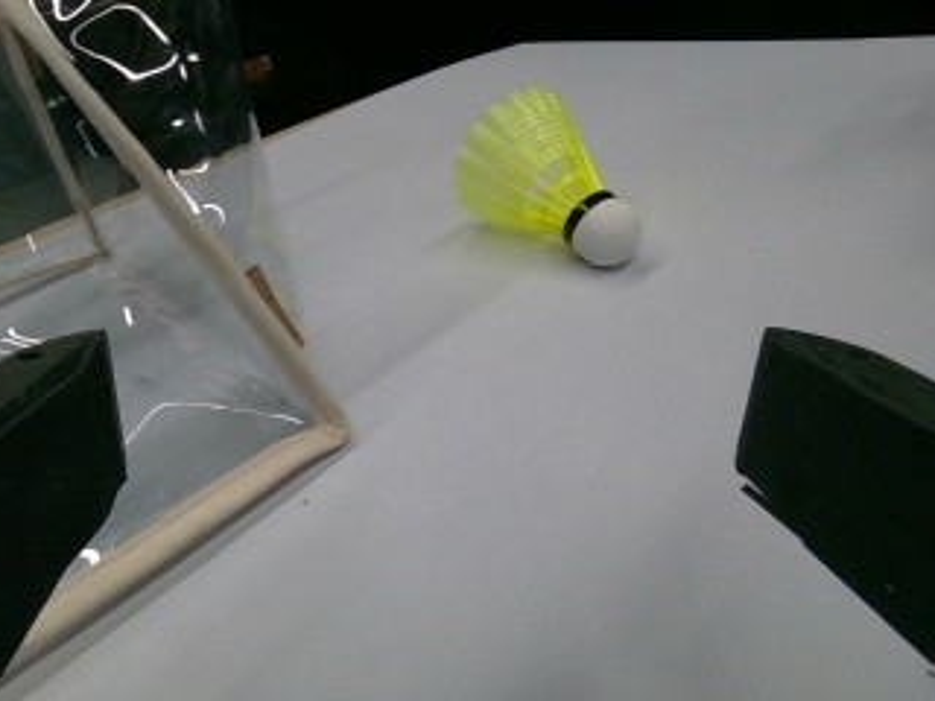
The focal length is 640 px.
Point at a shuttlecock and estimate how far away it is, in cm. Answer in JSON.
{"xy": [530, 185], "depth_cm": 26.5}
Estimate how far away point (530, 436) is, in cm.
18.7
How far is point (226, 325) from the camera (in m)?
0.27
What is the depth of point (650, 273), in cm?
25.1
